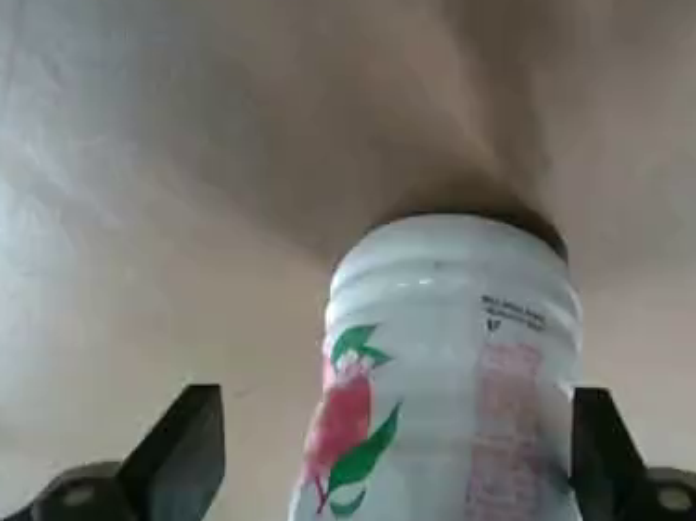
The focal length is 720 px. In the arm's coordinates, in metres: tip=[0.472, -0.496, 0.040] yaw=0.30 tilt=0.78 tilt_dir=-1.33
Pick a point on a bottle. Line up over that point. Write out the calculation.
Bottle: pixel (431, 497)
Spot straight below the gripper: (417, 230)
Offset right in the picture: about 0.008 m
Offset up in the picture: about 0.020 m (measured parallel to the ground, though from here the point appears below the landing spot)
Picture right, in the arm's axes = (cos(yaw), sin(yaw)) = (cos(0.30), sin(0.30)) = (0.955, 0.296)
Picture up, in the arm's axes = (-sin(yaw), cos(yaw)) = (-0.296, 0.955)
Move = offset right * picture right + offset up * picture up = 0.008 * (0.955, 0.296) + 0.020 * (-0.296, 0.955) = (0.002, 0.021) m
Goal = tip + move = (0.472, -0.496) + (0.002, 0.021) = (0.474, -0.475) m
Distance to move = sqrt(0.002^2 + 0.021^2) = 0.021 m
Lined up before the move (within 0.02 m)? 0.021 >= 0.02, so no
